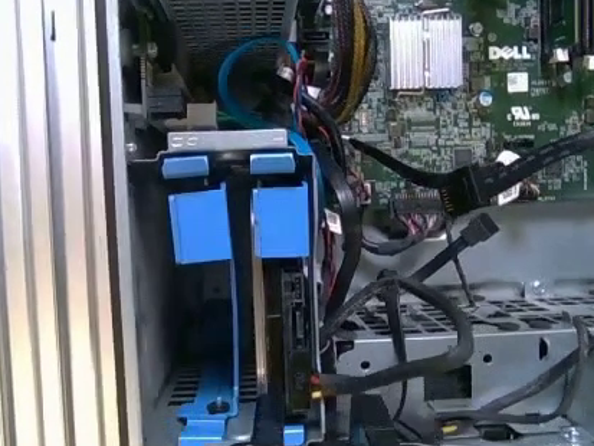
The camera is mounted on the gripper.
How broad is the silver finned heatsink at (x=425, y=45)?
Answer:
4.3 cm
